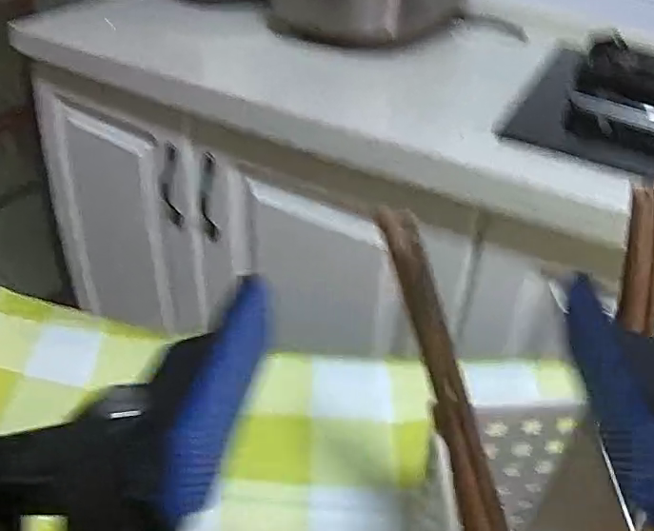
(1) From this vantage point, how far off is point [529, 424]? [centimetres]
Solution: The camera is 24.9 centimetres from point [529, 424].
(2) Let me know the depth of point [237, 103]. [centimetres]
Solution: Estimated at 63.9 centimetres.
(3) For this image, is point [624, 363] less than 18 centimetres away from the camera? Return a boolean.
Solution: true
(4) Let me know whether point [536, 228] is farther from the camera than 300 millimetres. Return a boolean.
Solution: true
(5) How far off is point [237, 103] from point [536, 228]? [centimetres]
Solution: ~35.2 centimetres
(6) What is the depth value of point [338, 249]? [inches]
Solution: 27.7 inches, roughly.
